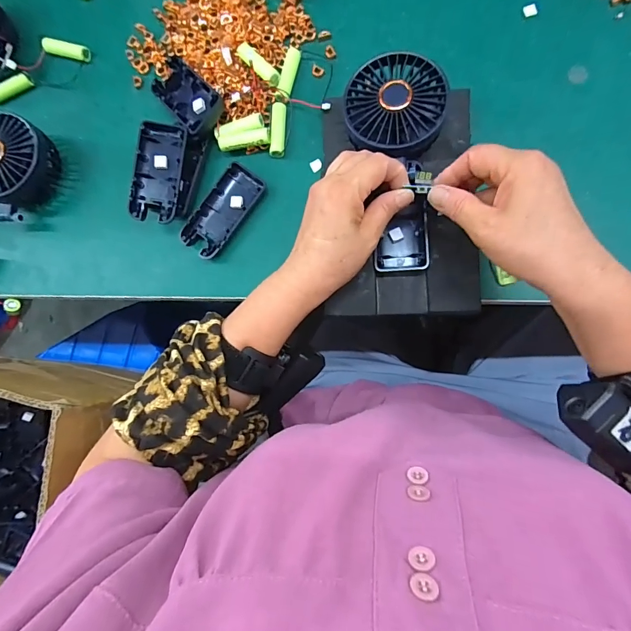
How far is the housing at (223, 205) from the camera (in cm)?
36.8
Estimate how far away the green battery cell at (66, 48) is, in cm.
40.6
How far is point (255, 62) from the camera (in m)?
0.36
